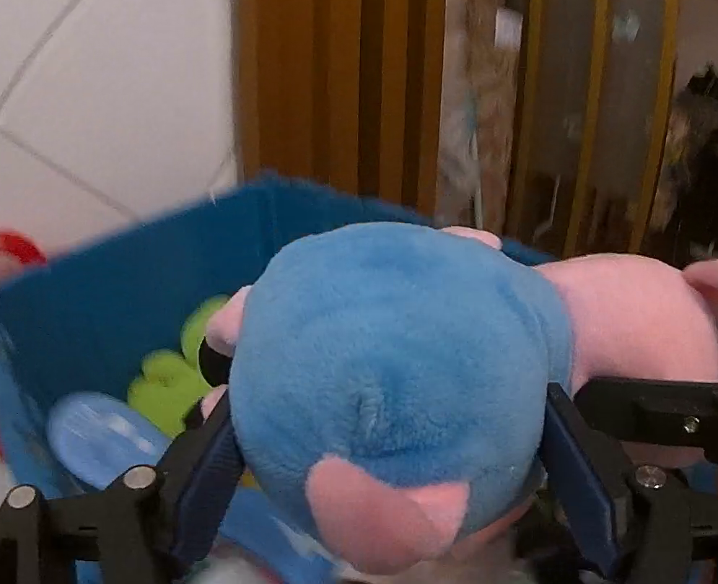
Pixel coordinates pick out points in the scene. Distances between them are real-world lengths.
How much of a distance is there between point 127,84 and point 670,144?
3591 mm

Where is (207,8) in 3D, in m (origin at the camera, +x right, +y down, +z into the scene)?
(-0.270, -0.478, 0.616)

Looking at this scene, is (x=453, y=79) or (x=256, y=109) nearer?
(x=256, y=109)

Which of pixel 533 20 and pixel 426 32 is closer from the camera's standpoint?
pixel 426 32

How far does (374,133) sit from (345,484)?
82.8cm

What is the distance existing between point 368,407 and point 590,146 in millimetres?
1292

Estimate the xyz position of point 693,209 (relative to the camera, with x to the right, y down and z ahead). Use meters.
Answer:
(2.476, -0.590, 2.582)

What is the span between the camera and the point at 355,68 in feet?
2.376

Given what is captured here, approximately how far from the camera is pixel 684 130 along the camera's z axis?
8.374 ft

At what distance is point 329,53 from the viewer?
67.5cm

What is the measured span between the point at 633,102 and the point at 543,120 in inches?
11.86

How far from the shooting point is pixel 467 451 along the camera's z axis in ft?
0.323

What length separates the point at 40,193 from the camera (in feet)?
1.773

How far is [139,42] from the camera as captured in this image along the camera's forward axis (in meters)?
0.561

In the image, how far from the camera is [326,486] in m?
0.098

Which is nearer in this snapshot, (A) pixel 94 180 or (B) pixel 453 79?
(A) pixel 94 180

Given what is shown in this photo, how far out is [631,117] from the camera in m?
1.033

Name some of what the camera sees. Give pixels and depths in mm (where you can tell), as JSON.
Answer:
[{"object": "plush pig", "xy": [394, 375], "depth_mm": 95}, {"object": "blue bin", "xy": [120, 274]}, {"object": "green toy", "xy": [170, 375], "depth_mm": 497}]
